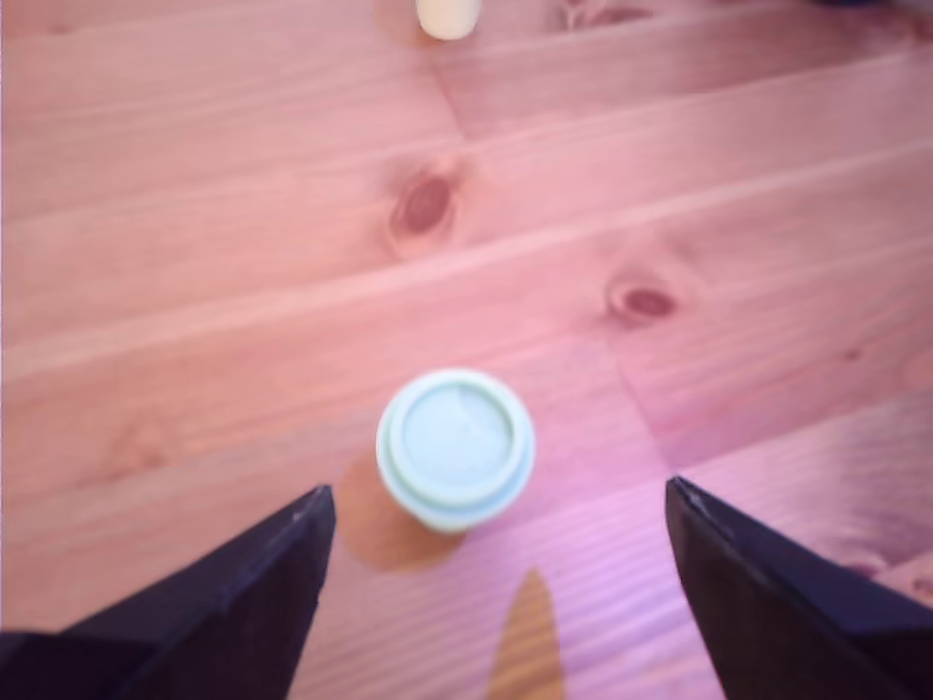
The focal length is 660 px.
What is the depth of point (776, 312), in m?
0.23
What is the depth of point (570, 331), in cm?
21.6
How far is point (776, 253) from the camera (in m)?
0.24
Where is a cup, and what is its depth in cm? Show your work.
Location: (455, 436)
Edge pixels: (384, 483), (526, 412)
Apparent span = sqrt((526 - 384)^2 + (483 - 412)^2) = 159 px
True span: about 3.7 cm
Distance from the camera = focal length * true span / apparent span = 660 * 3.7 / 159 = 15.4 cm
